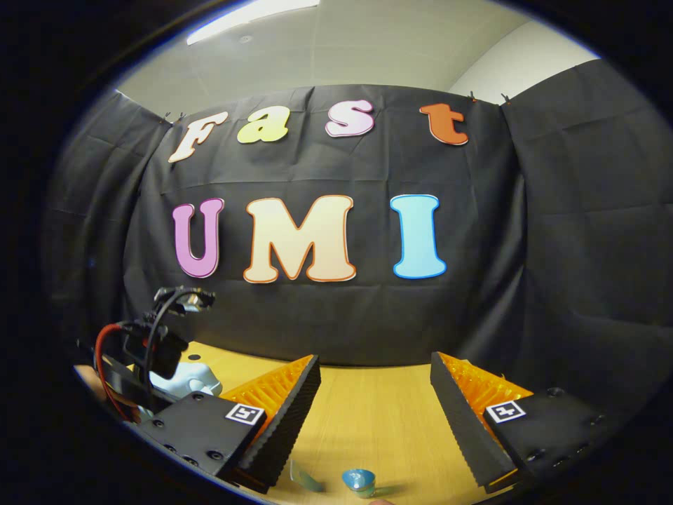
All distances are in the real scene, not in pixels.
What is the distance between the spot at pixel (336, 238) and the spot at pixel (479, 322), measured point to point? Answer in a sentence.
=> The 3D distance between the spot at pixel (336, 238) and the spot at pixel (479, 322) comes to 62.4 cm.
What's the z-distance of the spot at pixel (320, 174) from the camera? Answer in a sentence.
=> Looking through the camera, the spot at pixel (320, 174) is about 75.1 cm away.
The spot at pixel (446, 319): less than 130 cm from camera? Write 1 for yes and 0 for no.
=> 1
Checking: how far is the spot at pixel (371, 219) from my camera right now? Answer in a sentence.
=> Measured from the camera, the spot at pixel (371, 219) is 72.4 cm away.
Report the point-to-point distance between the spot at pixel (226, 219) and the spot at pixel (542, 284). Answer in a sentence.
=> distance from the spot at pixel (226, 219) to the spot at pixel (542, 284) is roughly 116.3 cm
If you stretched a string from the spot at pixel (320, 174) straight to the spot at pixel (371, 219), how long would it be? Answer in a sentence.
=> Between the spot at pixel (320, 174) and the spot at pixel (371, 219), the distance is 26.0 cm.
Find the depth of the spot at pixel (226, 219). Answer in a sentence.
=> The estimated depth of the spot at pixel (226, 219) from the camera is 73.9 cm.
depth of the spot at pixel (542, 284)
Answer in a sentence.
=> From where the picture was taken, the spot at pixel (542, 284) is about 54.0 cm away.
